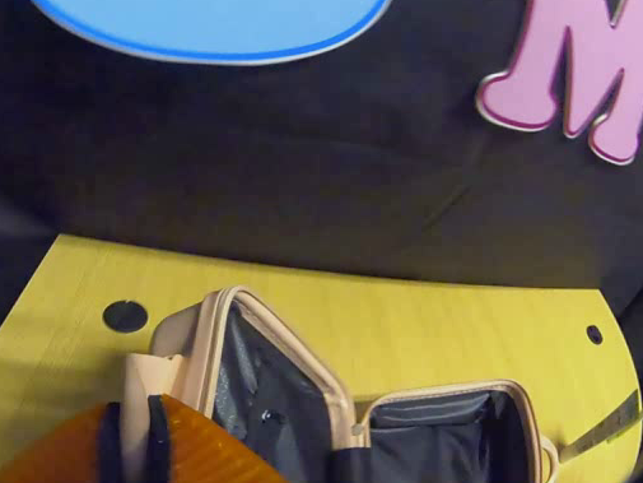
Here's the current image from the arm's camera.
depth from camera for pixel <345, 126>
~14.4 in
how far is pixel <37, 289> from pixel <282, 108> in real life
~15.5 in
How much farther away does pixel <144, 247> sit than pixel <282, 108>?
~8.1 in
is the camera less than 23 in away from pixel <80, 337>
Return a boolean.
true
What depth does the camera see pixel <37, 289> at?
~16.6 in
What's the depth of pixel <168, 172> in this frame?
~15.2 in
